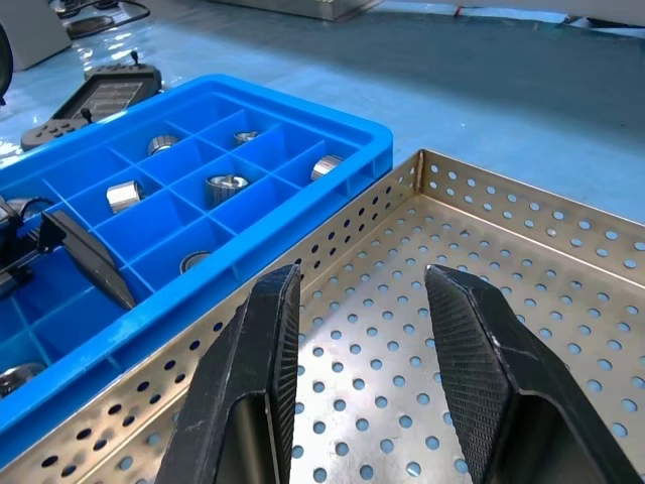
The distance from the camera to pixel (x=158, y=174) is 32.7 centimetres.
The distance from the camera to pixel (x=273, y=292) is 8.0 centimetres.
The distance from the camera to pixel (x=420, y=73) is 45.8 centimetres.
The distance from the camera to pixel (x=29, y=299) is 23.9 centimetres.
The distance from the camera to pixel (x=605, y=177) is 28.9 centimetres.
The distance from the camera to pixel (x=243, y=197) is 27.2 centimetres.
